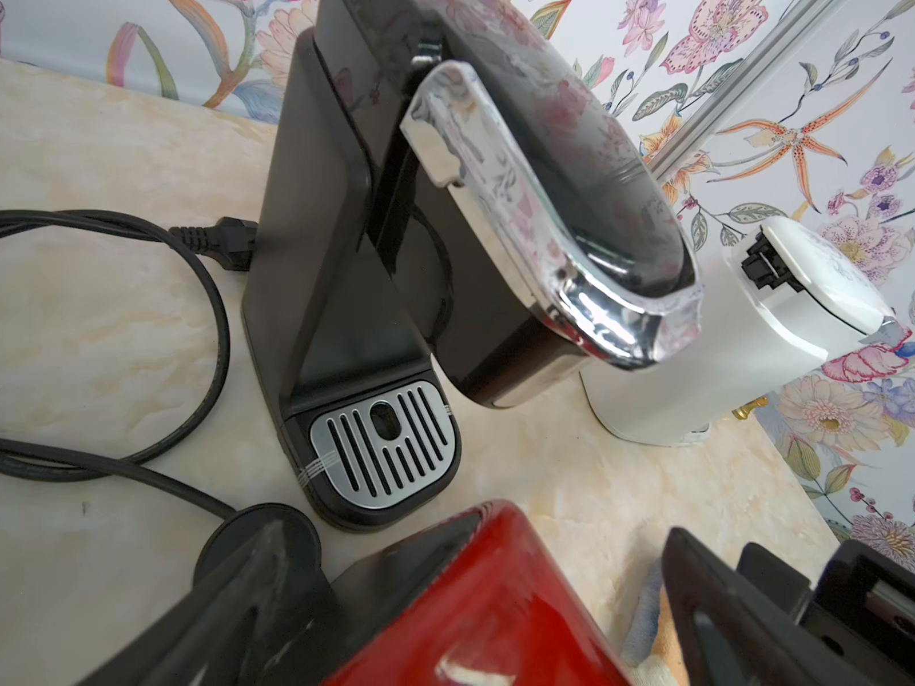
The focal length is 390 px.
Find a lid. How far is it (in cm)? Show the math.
Pixel: (819, 265)
Endpoints: (770, 218), (880, 327)
Size in pixels = sqrt((880 - 770)^2 + (327 - 218)^2) = 155 px
True size ≈ 12.1 cm
Depth = focal length * true size / size in pixels = 390 * 12.1 / 155 = 30.4 cm
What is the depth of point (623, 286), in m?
0.106
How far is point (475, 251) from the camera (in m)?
0.125
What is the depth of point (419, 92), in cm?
11.7
